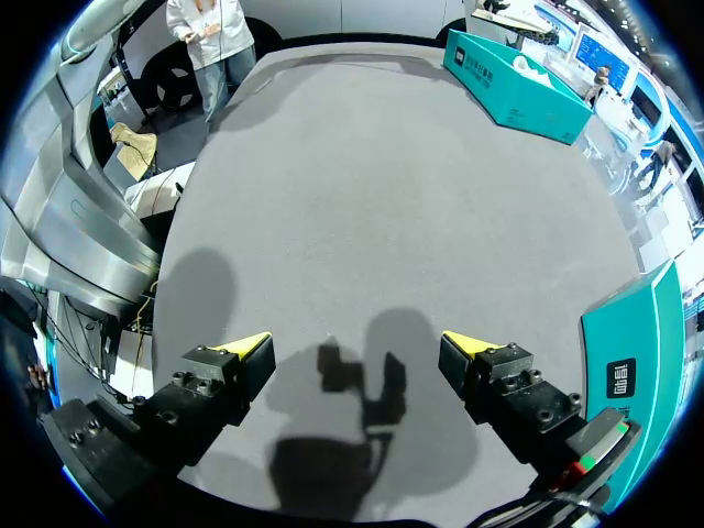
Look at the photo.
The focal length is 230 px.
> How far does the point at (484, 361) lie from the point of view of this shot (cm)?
6.6
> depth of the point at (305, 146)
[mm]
339
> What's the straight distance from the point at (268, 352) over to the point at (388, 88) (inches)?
21.4
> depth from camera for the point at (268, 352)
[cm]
10.5
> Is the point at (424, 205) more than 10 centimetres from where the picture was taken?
Yes.
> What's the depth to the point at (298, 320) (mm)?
231
